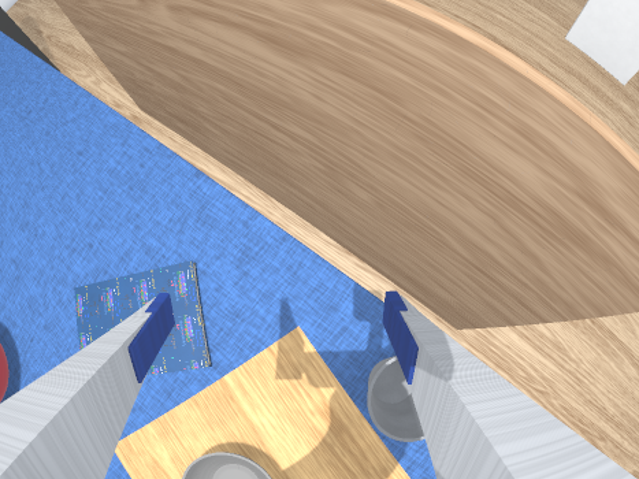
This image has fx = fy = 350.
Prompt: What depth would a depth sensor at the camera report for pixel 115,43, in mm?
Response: 877

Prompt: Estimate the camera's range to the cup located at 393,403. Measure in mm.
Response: 371

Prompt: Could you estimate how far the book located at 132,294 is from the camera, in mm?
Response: 405

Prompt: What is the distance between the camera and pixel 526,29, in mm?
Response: 1653

